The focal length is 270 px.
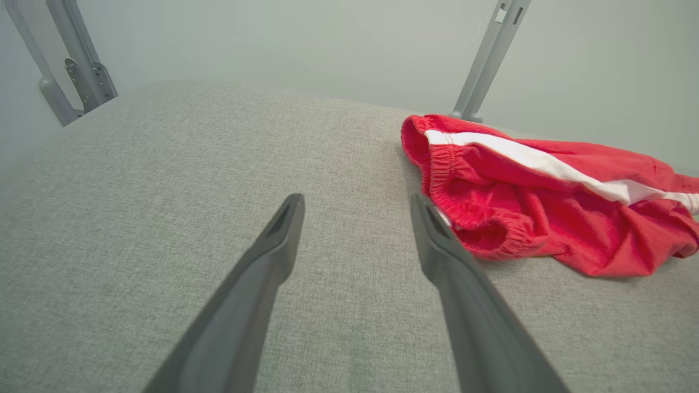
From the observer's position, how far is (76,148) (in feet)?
0.79

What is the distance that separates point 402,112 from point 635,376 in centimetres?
36.2

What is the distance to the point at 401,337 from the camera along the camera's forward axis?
158mm

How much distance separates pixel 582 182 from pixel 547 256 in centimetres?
6.5

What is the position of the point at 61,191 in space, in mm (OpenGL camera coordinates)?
(-231, -2, -203)

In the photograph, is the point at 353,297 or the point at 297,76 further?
the point at 297,76

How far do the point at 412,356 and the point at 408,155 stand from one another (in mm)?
175

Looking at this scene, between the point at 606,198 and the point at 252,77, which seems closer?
the point at 606,198

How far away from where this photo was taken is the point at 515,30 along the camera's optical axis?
0.58 meters

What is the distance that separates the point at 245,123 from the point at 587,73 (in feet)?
2.62

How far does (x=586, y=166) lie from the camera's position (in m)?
0.21

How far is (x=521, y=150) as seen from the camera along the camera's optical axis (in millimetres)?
201

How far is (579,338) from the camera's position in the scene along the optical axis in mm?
167

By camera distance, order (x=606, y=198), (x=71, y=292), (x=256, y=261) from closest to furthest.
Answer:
(x=256, y=261)
(x=71, y=292)
(x=606, y=198)

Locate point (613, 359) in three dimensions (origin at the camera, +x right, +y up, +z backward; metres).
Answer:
(0.170, -0.110, -0.160)

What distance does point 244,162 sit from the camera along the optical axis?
0.810ft

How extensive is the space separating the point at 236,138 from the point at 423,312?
0.769ft

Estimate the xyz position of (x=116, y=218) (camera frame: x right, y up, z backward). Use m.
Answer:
(-0.170, -0.022, -0.189)

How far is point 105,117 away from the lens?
28.7 centimetres

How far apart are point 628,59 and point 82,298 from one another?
3.310 ft

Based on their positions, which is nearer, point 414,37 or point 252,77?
point 414,37

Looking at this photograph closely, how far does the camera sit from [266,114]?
317 mm

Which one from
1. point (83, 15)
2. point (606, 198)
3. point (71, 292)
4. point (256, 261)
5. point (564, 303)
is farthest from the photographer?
point (83, 15)
